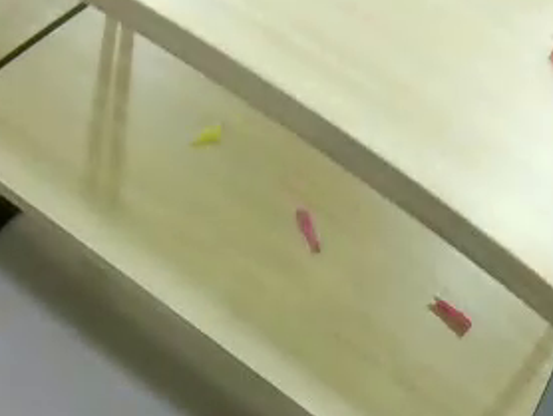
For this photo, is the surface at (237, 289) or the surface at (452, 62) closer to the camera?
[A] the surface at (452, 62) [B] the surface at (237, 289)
A

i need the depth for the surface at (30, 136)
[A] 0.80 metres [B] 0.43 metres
B

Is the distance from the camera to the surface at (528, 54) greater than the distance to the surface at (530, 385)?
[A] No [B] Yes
A

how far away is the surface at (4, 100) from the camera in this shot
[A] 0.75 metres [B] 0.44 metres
B

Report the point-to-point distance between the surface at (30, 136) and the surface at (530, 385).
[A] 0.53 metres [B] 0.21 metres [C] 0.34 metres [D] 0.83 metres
C

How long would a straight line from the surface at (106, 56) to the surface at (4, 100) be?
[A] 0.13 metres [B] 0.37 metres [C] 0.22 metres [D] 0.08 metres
D

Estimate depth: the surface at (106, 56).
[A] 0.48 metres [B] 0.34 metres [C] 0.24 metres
A

